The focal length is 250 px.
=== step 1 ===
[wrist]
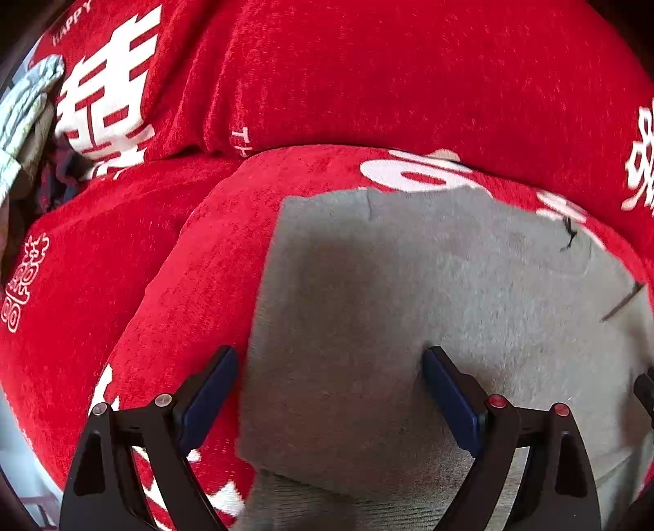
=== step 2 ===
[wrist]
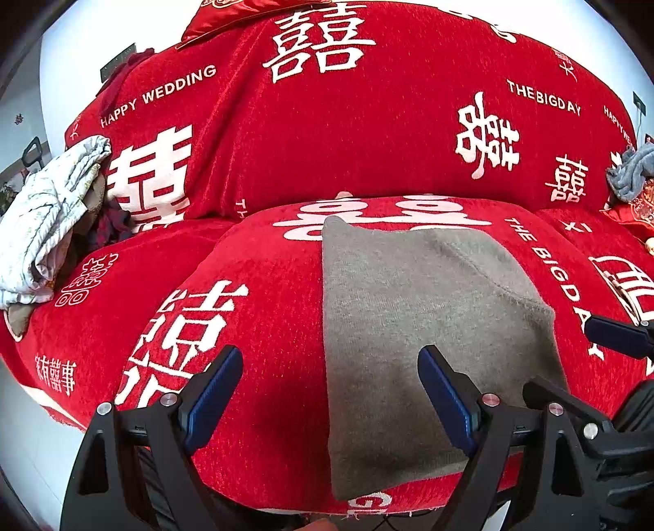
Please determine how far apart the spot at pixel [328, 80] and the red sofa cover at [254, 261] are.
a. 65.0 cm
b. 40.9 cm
b

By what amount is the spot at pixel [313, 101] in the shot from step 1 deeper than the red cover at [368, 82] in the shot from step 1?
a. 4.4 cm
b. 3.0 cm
b

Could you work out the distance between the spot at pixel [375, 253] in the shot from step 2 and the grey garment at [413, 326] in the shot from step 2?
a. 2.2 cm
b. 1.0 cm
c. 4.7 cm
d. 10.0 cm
d

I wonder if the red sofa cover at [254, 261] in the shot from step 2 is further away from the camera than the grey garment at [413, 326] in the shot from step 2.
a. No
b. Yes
b

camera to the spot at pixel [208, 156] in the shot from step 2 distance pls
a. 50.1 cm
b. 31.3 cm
a

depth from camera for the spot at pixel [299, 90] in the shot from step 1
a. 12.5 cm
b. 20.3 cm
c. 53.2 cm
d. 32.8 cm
b

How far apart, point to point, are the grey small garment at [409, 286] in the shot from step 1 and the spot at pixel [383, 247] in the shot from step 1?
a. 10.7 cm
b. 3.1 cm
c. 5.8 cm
b

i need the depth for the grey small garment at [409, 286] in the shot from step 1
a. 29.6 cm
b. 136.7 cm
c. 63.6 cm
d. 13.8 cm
d

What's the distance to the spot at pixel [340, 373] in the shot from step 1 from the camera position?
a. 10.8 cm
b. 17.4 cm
a

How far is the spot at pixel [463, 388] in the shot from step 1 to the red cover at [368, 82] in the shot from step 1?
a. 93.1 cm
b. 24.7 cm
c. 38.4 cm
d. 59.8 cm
b

